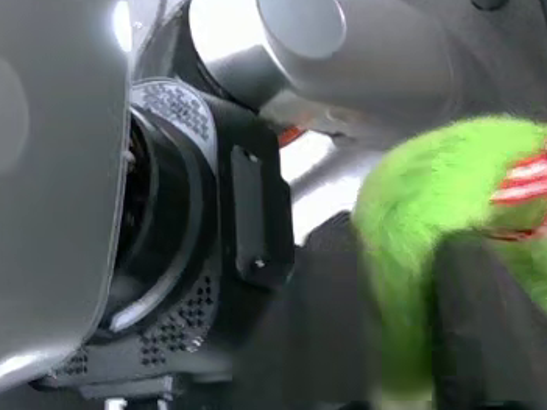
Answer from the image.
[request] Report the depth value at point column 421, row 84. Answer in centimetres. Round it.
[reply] About 35 centimetres.
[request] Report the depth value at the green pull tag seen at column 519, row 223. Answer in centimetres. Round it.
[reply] About 9 centimetres.
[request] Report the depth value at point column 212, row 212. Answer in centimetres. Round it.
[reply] About 22 centimetres.
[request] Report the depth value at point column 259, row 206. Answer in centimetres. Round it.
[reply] About 24 centimetres.
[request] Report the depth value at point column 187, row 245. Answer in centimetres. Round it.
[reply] About 20 centimetres.
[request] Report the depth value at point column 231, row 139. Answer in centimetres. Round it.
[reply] About 24 centimetres.
